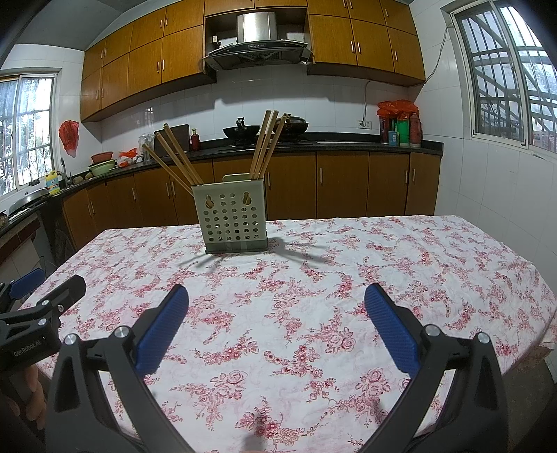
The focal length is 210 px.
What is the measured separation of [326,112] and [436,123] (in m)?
1.088

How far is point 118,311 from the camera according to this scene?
0.255 m

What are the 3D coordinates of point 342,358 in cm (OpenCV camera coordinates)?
(7.2, 14.4, 19.6)

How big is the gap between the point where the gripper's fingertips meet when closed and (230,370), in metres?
0.142

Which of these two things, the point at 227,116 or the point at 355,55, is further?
the point at 227,116

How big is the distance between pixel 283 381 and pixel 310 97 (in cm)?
215.4

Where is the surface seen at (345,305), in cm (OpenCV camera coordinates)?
(9.4, 10.8, 27.2)

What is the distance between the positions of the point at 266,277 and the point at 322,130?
1.921m

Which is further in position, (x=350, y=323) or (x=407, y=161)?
(x=407, y=161)

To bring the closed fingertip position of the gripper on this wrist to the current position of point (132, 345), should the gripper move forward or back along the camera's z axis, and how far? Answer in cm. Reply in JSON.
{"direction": "back", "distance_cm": 7.0}

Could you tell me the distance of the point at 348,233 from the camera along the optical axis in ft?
1.563

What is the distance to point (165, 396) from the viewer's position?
5.82 inches

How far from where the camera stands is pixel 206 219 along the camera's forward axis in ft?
1.295

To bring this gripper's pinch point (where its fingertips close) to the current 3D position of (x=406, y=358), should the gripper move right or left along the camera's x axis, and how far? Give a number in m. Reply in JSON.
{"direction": "right", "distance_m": 0.049}

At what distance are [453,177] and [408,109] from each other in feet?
2.614

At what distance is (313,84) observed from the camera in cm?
172.2

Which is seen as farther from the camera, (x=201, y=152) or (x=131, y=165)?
(x=131, y=165)

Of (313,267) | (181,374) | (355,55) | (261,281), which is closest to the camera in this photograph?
(181,374)

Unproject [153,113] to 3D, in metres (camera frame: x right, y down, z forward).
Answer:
(-1.338, -1.232, 1.800)

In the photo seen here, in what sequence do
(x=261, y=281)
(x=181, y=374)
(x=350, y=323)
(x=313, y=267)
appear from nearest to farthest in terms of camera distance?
(x=181, y=374), (x=350, y=323), (x=261, y=281), (x=313, y=267)

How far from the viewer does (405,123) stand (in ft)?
5.251

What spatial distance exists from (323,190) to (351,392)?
1508mm

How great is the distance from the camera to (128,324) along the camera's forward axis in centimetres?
23.4

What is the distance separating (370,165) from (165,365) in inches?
65.83

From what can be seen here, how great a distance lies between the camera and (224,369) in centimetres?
19.1

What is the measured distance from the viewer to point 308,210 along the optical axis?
5.372ft

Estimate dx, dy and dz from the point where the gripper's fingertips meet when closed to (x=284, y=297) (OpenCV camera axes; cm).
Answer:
(0.9, 6.5, 17.0)
